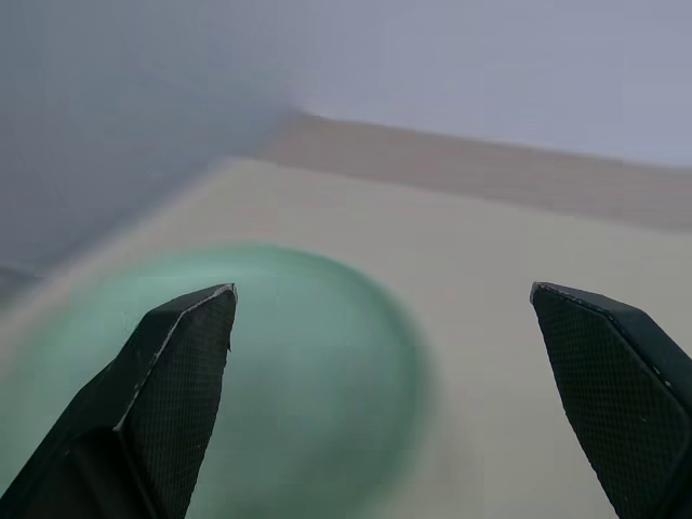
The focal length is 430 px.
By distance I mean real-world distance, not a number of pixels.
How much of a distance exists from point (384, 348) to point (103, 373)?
0.573 feet

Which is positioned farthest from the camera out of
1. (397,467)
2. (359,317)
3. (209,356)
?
(359,317)

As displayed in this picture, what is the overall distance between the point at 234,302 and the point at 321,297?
0.166m

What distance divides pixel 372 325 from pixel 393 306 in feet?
0.054

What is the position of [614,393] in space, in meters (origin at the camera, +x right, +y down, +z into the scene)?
(0.045, 0.022, 0.072)

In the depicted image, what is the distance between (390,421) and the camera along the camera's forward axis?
189mm

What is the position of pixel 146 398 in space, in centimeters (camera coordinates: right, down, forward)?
(-2.9, 2.0, 6.1)

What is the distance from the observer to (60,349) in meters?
0.215

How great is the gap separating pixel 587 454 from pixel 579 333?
0.023 meters

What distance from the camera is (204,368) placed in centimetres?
8.2

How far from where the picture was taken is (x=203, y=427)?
0.079 meters

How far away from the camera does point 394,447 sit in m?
0.179

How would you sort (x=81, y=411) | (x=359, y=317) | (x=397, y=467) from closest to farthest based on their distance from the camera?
(x=81, y=411) < (x=397, y=467) < (x=359, y=317)

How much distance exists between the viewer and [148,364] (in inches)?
2.51

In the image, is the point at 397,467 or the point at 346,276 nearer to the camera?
the point at 397,467

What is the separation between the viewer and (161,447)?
6.4cm

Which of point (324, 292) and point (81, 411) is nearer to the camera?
point (81, 411)

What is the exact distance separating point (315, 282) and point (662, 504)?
0.228m

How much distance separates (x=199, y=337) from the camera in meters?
0.081

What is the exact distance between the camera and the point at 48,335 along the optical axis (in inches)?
8.75

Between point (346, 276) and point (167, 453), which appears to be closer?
point (167, 453)

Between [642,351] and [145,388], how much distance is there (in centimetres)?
7.6

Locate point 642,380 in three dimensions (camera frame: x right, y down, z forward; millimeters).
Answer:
(45, 18, 65)
